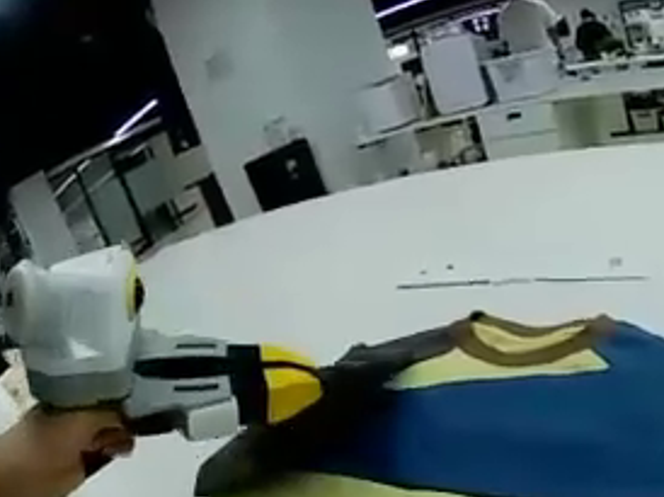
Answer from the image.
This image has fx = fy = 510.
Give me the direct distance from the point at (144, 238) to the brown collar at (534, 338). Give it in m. approx. 6.35 m
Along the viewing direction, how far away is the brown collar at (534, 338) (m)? approx. 0.39 m
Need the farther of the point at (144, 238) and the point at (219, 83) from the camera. the point at (144, 238)
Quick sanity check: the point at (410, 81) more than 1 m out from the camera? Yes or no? yes
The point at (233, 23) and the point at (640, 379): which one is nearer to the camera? the point at (640, 379)
